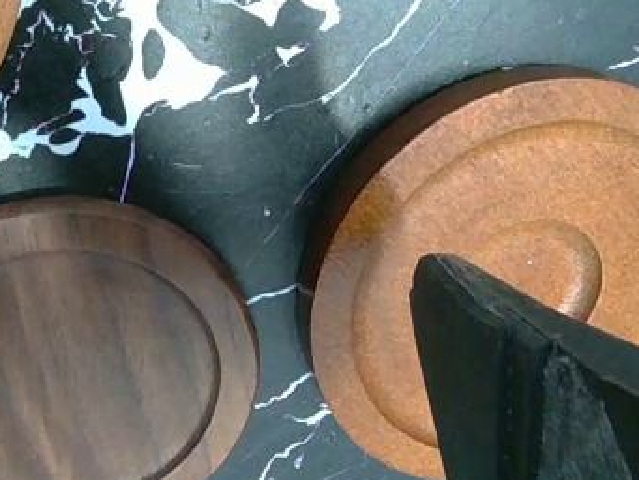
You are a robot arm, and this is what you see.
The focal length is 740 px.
**Question:** how far away is pixel 413,119 from the camera in this shot
(Unit: centimeters) Tell me briefly.
**Answer:** It's about 16.2 centimetres away.

**Question:** What's the depth to the reddish ringed coaster near 523,269? (Unit: centimeters) Tell me briefly.
**Answer:** Depth: 18.6 centimetres.

**Question:** Which of the two, pixel 469,445 or pixel 83,120, is further from the camera? Tell me briefly.
**Answer:** The farther one is pixel 83,120.

